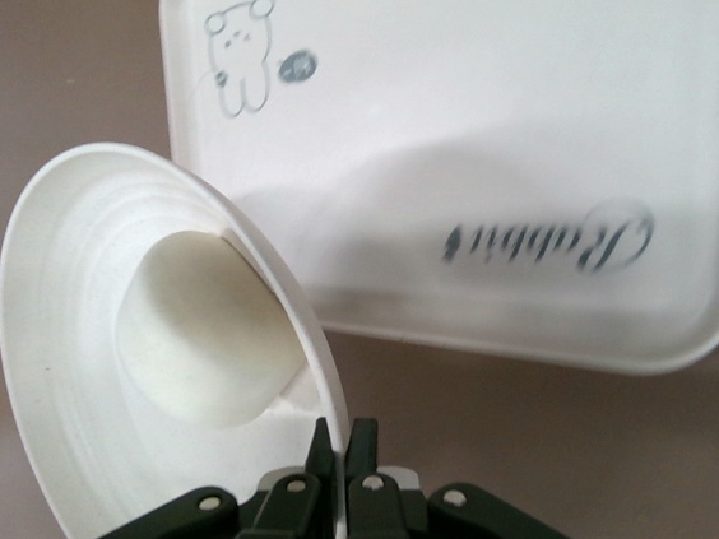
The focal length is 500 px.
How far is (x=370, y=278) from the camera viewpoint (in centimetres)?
25.8

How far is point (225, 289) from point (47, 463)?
0.148m

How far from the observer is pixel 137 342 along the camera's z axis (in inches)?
6.41

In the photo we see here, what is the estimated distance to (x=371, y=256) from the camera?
0.256m

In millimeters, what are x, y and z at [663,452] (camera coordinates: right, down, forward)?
(122, 74, 191)

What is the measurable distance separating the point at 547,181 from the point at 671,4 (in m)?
0.073

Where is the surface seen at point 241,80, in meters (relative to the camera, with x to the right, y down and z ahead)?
(-0.068, -0.110, 0.288)

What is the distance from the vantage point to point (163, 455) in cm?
23.2

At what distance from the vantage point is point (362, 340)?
0.885 ft

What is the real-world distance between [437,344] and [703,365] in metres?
0.110

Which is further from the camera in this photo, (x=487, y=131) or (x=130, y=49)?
(x=130, y=49)

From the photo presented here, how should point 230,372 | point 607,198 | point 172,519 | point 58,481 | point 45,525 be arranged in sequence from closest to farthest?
point 172,519 < point 230,372 < point 607,198 < point 58,481 < point 45,525

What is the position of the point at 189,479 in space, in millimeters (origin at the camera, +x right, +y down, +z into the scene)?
(-77, 96, 226)

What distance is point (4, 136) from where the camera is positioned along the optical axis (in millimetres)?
484

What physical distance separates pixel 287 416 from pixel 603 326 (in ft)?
0.427

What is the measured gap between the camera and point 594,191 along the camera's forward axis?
0.189 m

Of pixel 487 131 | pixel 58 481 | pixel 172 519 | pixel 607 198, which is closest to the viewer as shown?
pixel 172 519

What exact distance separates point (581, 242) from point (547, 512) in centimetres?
12.6

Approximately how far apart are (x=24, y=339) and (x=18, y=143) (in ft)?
1.087

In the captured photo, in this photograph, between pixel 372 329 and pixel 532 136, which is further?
pixel 372 329

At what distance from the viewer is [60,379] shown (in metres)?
0.236

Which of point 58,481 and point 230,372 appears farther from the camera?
point 58,481

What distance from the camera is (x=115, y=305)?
222mm
